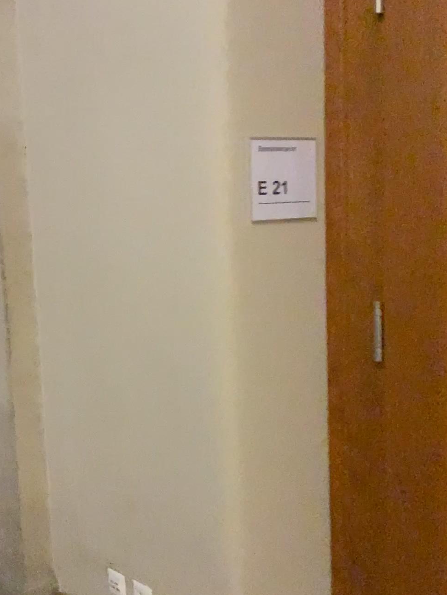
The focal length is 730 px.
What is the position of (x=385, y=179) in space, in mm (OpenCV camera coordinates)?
(411, -301, 1894)

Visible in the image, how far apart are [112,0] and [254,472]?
53.9 inches

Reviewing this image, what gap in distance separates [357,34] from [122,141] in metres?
0.70

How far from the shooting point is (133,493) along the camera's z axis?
225 centimetres

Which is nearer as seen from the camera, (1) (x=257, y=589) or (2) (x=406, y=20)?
(2) (x=406, y=20)

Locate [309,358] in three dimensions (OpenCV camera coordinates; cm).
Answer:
(24, 17, 205)

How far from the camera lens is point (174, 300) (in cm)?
202

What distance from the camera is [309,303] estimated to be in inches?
80.1

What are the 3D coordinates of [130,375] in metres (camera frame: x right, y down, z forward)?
(-0.28, 0.24, 2.20)

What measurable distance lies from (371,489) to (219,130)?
3.45 feet

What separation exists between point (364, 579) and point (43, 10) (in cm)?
197

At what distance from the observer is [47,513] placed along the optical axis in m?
2.56

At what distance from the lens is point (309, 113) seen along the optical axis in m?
1.95

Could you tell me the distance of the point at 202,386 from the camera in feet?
6.52

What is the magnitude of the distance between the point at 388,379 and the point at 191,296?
0.56 metres

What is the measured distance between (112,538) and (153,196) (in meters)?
1.12

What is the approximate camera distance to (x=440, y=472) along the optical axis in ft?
6.11

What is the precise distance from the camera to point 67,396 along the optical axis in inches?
96.5

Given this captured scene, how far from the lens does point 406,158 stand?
1839 millimetres
